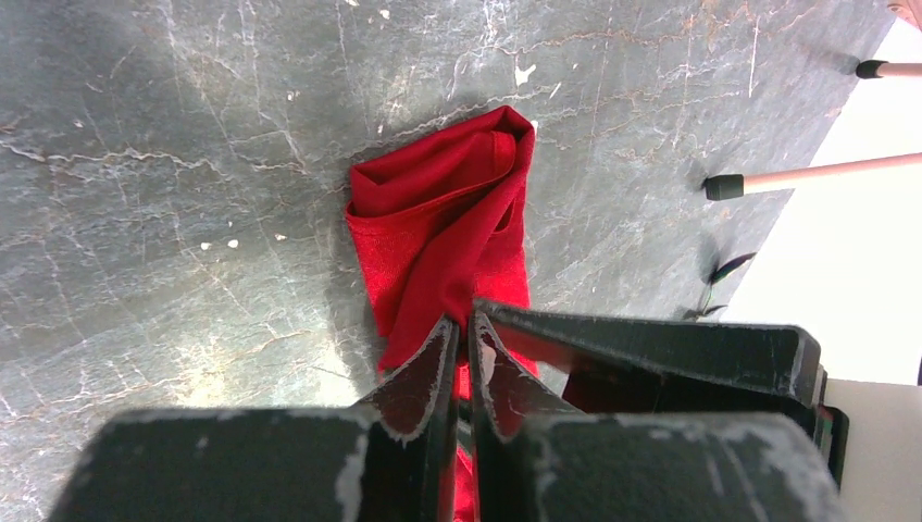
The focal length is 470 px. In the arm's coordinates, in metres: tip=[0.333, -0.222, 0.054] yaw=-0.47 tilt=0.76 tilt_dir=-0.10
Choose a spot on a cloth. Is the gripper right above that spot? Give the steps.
Cloth: pixel (436, 206)
Going straight down, the gripper lands at: (394, 268)
Offset right in the picture ≈ 0.018 m
Offset up in the picture ≈ 0.019 m
Picture right, in the arm's axes = (cos(yaw), sin(yaw)) = (cos(-0.47), sin(-0.47)) = (0.892, -0.453)
Picture up, in the arm's axes = (-sin(yaw), cos(yaw)) = (0.453, 0.892)
Move = offset right × picture right + offset up × picture up = 0.018 × (0.892, -0.453) + 0.019 × (0.453, 0.892) = (0.025, 0.009) m
Goal = tip + move = (0.333, -0.222) + (0.025, 0.009) = (0.358, -0.213) m
Length of the move = √(0.025² + 0.009²) = 0.027 m
Lined up (within 0.02 m)? 0.027 ≥ 0.02, so no
